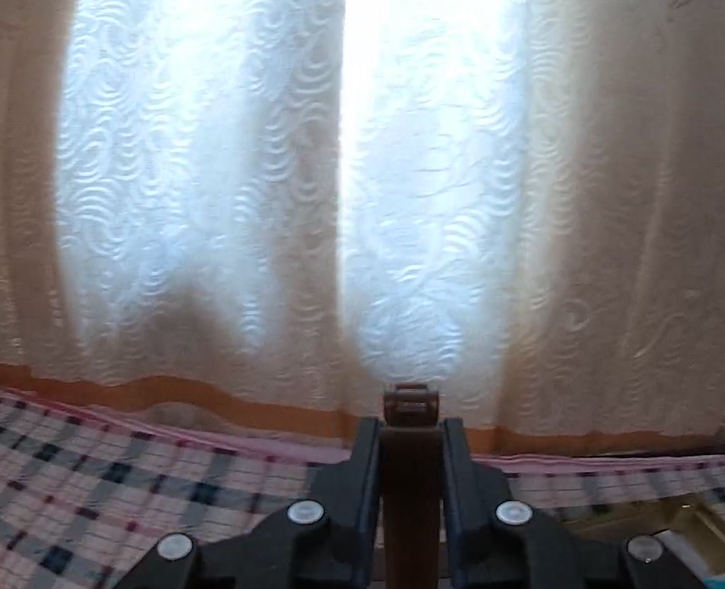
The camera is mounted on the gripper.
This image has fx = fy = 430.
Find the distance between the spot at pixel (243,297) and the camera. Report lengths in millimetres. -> 346 millimetres, roughly.
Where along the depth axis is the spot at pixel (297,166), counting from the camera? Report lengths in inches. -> Somewhere near 11.7 inches.
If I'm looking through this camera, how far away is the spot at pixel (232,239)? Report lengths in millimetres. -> It's roughly 336 millimetres from the lens.
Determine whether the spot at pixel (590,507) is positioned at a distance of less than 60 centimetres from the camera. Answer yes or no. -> yes
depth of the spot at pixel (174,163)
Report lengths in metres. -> It's roughly 0.346 metres from the lens.
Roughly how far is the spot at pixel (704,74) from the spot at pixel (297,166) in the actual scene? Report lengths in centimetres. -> I get 36.3 centimetres.
